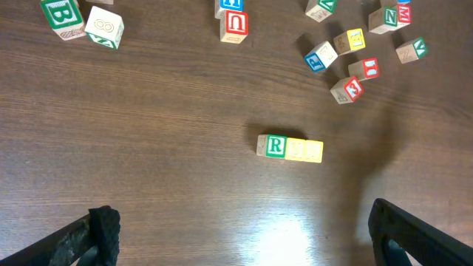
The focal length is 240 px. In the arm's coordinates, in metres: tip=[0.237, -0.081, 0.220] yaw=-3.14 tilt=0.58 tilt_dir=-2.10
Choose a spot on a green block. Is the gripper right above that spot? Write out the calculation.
Green block: pixel (276, 143)
Spot straight below the gripper: (180, 164)
Error right in the picture ≈ 0.125 m
Error up in the picture ≈ 0.029 m
Picture right, in the arm's axes = (cos(yaw), sin(yaw)) = (cos(-3.14), sin(-3.14)) = (-1.000, -0.002)
Picture up, in the arm's axes = (-sin(yaw), cos(yaw)) = (0.002, -1.000)
Move = error right × picture right + error up × picture up = 0.125 × (-1.000, -0.002) + 0.029 × (0.002, -1.000) = (-0.125, -0.029) m
Target = tip + move = (0.237, -0.081) + (-0.125, -0.029) = (0.112, -0.110) m
Distance to move = √((-0.125)² + (-0.029)²) = 0.128 m
Lined up (within 0.02 m)? 0.128 ≥ 0.02, so no
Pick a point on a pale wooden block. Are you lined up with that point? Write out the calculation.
Pale wooden block: pixel (233, 22)
Spot straight below the gripper: (180, 164)
Error right in the picture ≈ 0.060 m
Error up in the picture ≈ 0.184 m
Picture right, in the arm's axes = (cos(yaw), sin(yaw)) = (cos(-3.14), sin(-3.14)) = (-1.000, -0.002)
Picture up, in the arm's axes = (-sin(yaw), cos(yaw)) = (0.002, -1.000)
Move = error right × picture right + error up × picture up = 0.060 × (-1.000, -0.002) + 0.184 × (0.002, -1.000) = (-0.060, -0.184) m
Target = tip + move = (0.237, -0.081) + (-0.060, -0.184) = (0.177, -0.265) m
Distance to move = √((-0.060)² + (-0.184)²) = 0.194 m
Lined up (within 0.02 m)? 0.194 ≥ 0.02, so no
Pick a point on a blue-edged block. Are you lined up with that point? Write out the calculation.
Blue-edged block: pixel (312, 60)
Spot straight below the gripper: (180, 164)
Error right in the picture ≈ 0.191 m
Error up in the picture ≈ 0.156 m
Picture right, in the arm's axes = (cos(yaw), sin(yaw)) = (cos(-3.14), sin(-3.14)) = (-1.000, -0.002)
Picture up, in the arm's axes = (-sin(yaw), cos(yaw)) = (0.002, -1.000)
Move = error right × picture right + error up × picture up = 0.191 × (-1.000, -0.002) + 0.156 × (0.002, -1.000) = (-0.191, -0.156) m
Target = tip + move = (0.237, -0.081) + (-0.191, -0.156) = (0.046, -0.237) m
Distance to move = √((-0.191)² + (-0.156)²) = 0.247 m
Lined up (within 0.02 m)? 0.247 ≥ 0.02, so no
